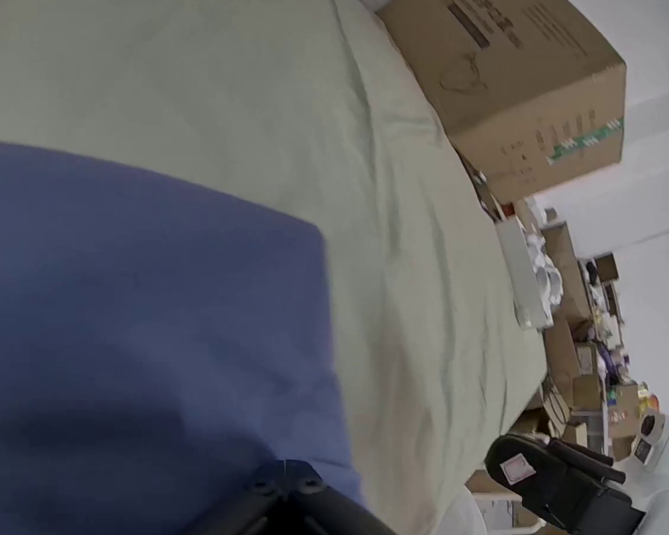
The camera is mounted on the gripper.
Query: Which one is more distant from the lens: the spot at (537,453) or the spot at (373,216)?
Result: My answer is the spot at (373,216).
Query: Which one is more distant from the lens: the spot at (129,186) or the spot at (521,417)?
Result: My answer is the spot at (521,417).
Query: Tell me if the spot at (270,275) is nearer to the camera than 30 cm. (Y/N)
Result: Y.
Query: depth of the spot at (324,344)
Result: Maybe 17.7 cm.
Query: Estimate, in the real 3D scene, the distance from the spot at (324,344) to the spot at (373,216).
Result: Roughly 13.2 cm in a straight line.
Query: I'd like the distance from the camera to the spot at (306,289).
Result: Looks like 17.9 cm.
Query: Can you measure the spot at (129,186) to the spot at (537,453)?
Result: The distance is about 27.9 cm.
